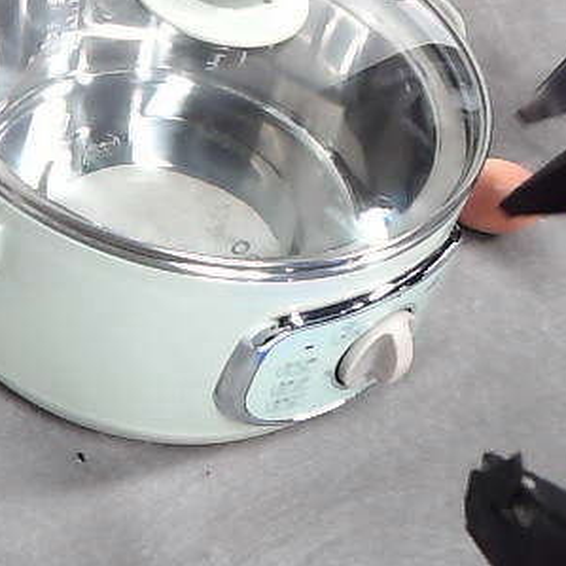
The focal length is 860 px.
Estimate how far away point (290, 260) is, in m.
0.296
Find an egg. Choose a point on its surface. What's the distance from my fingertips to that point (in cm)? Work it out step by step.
Where the fingertips would meet: at (185, 486), depth ≈ 13.3 cm
Egg: at (495, 199), depth ≈ 48.8 cm
Forward = object depth - fingertip depth = 48.8 - 13.3 = 35.5 cm
Right of the fingertips ≈ 17.5 cm
Down from the fingertips ≈ -9.1 cm
Total distance = √(forward² + right² + down²) = √(35.5² + 17.5² + (-9.1)²) = 40.6 cm
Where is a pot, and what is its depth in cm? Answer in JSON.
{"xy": [173, 180], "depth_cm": 47.9}
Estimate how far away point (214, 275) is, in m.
0.286
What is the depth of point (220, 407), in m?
0.345
